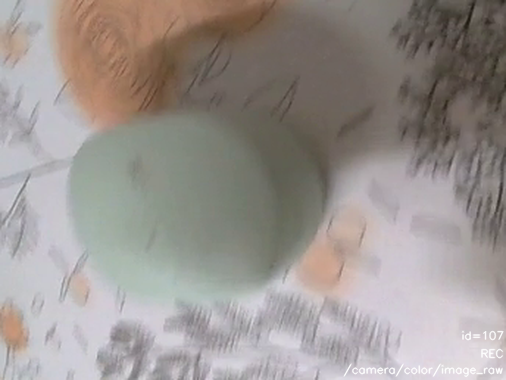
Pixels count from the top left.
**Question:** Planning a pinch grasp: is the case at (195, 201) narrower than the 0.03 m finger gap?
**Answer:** No.

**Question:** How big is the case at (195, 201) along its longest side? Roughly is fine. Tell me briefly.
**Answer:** About 0.06 m.

